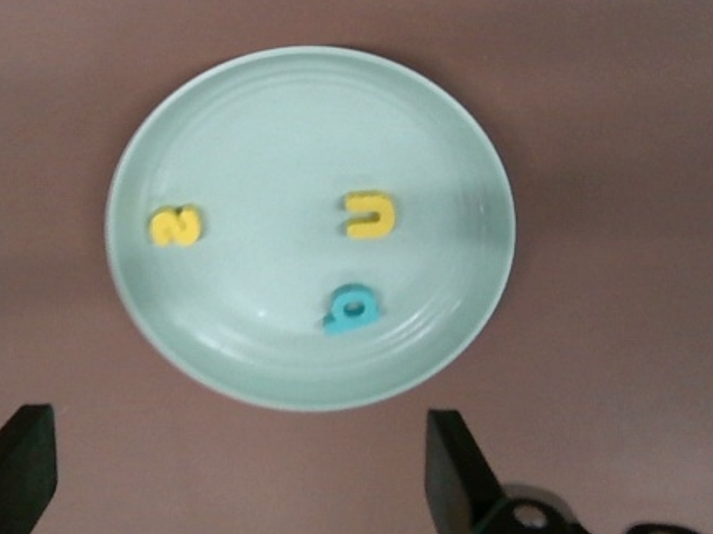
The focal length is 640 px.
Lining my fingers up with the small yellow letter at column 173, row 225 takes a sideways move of 46 millimeters left.
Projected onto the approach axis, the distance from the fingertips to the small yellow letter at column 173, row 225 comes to 164 millimeters.
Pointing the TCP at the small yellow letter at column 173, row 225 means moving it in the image up.
